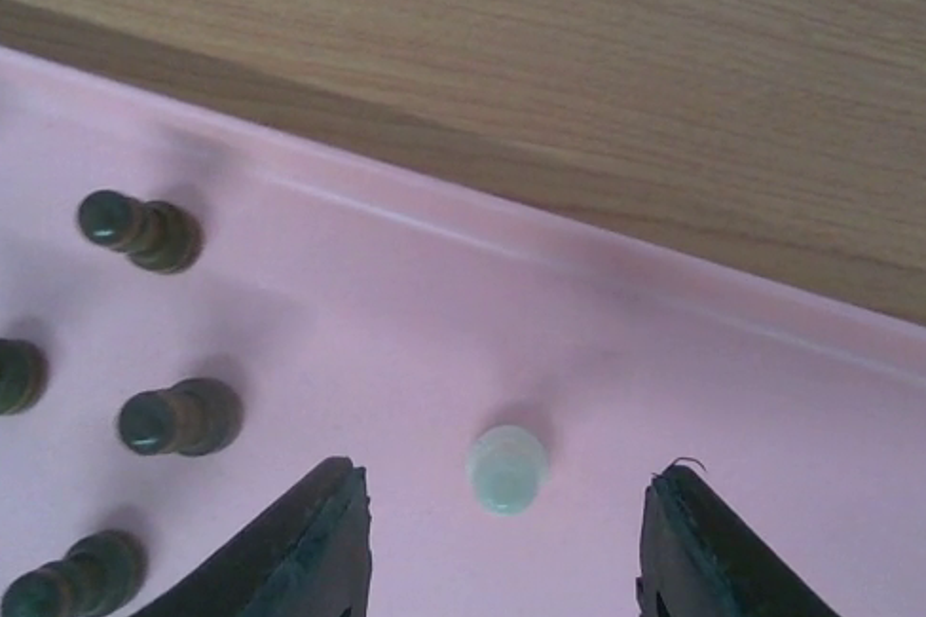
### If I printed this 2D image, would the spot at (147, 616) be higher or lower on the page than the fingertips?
Lower.

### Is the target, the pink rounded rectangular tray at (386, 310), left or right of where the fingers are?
Left.

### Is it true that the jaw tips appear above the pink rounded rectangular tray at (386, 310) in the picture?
No.

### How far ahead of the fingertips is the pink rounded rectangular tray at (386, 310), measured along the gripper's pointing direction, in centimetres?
6.2 centimetres.

